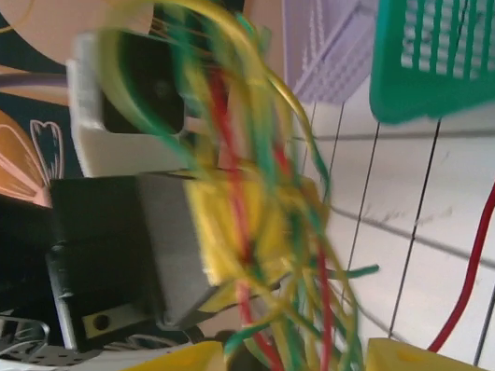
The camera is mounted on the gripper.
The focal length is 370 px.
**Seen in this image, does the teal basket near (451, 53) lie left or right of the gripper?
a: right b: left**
a: right

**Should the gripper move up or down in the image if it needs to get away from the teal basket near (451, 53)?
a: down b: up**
a: down

